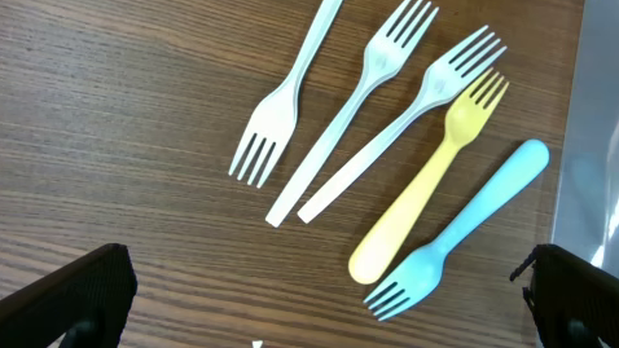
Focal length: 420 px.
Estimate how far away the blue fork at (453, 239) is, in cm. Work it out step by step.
True size ≈ 15.6 cm
Edges: (376, 316), (547, 148)
Size in pixels = √((547 - 376)² + (316 - 148)²) = 240 px
Depth = focal length × true size / size in pixels = 420 × 15.6 / 240 = 27.3 cm
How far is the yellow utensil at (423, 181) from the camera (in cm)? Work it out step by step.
True size ≈ 16.5 cm
Edges: (357, 281), (496, 72)
Size in pixels = √((496 - 357)² + (281 - 72)²) = 251 px
Depth = focal length × true size / size in pixels = 420 × 16.5 / 251 = 27.6 cm
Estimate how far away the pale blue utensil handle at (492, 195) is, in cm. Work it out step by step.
True size ≈ 10.0 cm
Edges: (439, 250), (544, 144)
Size in pixels = √((544 - 439)² + (250 - 144)²) = 149 px
Depth = focal length × true size / size in pixels = 420 × 10.0 / 149 = 28.2 cm
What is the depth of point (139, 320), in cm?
23.0
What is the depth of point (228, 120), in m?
0.253
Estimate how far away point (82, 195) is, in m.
0.234
